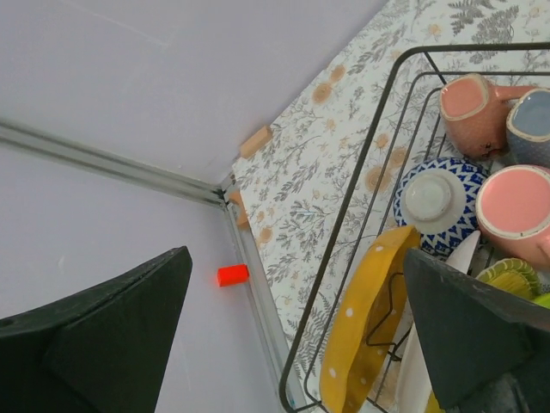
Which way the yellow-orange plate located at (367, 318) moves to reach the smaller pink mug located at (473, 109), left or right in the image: right.
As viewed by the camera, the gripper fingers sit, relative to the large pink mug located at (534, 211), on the left.
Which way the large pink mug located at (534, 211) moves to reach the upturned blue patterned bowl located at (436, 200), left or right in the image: left.
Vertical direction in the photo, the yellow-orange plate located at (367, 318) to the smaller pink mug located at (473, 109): up.
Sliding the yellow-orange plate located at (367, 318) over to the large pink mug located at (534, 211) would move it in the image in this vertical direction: up.
